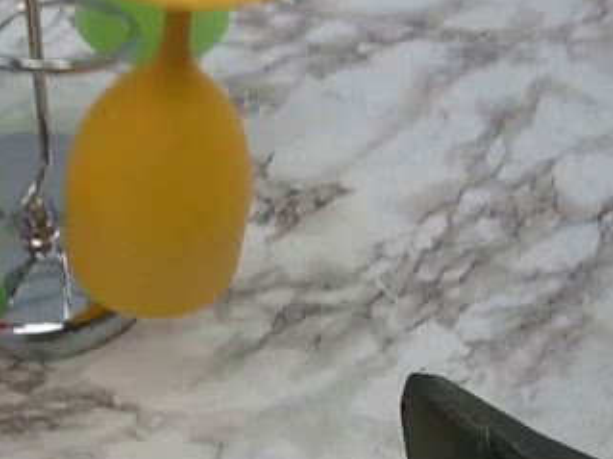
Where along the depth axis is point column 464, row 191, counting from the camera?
50.9cm.
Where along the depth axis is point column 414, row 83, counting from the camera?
56.1cm.
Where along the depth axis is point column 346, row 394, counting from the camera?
40.6cm.
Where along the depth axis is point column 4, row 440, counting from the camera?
35.2cm.
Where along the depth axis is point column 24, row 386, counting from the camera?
37.0cm.
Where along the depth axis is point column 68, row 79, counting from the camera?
50.0cm.
